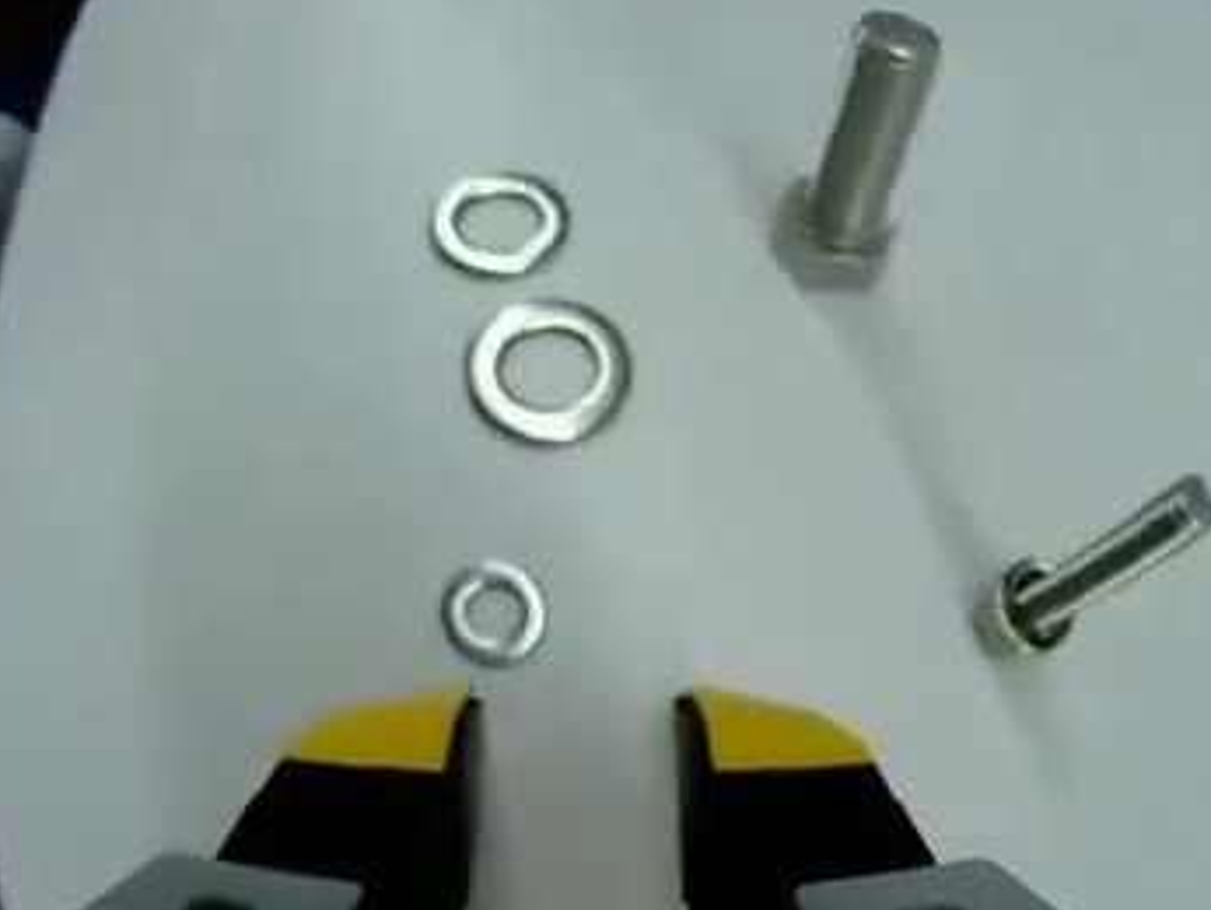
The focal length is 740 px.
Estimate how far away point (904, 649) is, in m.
0.13
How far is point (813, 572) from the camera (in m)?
0.14
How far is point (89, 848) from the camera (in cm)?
10.4
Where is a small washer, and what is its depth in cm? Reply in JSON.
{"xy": [474, 190], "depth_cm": 19.6}
